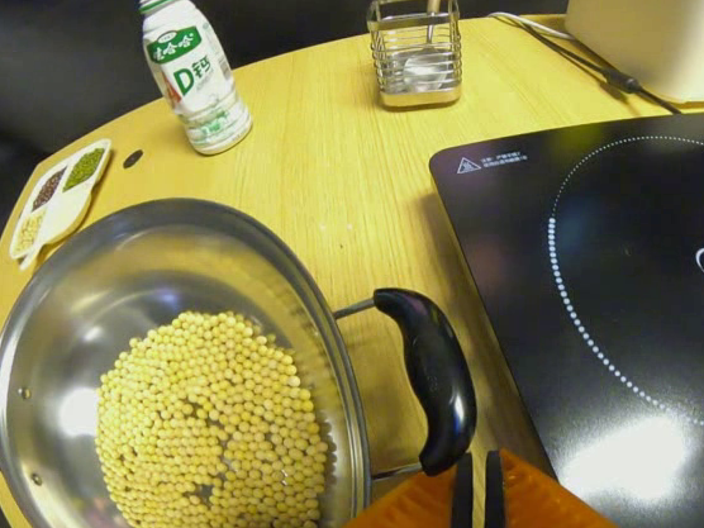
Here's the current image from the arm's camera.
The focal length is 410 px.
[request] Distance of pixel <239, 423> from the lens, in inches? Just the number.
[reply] 8.2
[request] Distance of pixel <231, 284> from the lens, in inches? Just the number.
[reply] 9.3
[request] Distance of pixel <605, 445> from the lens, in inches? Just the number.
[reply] 4.7
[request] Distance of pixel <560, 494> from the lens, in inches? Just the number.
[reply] 3.4
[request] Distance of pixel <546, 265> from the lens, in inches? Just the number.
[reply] 6.7
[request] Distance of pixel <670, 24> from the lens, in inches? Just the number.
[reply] 8.1
